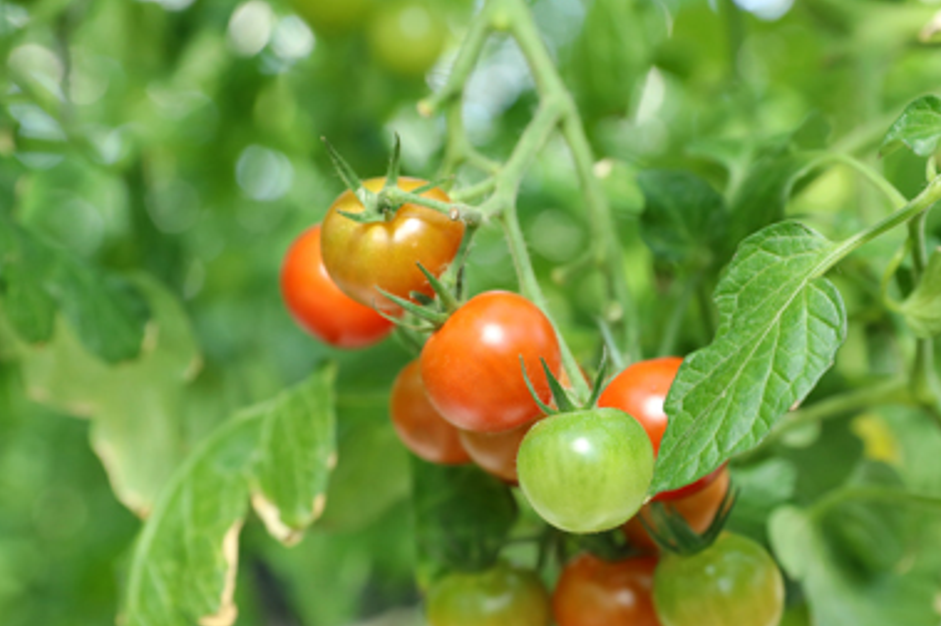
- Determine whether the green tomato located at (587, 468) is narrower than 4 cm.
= yes
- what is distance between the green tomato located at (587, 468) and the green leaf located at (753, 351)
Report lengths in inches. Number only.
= 1.5
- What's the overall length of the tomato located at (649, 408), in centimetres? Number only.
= 2.9
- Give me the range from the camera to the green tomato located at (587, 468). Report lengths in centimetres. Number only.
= 23.7
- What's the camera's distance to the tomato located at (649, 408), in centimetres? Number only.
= 26.0
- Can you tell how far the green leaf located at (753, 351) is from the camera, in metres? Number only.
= 0.243
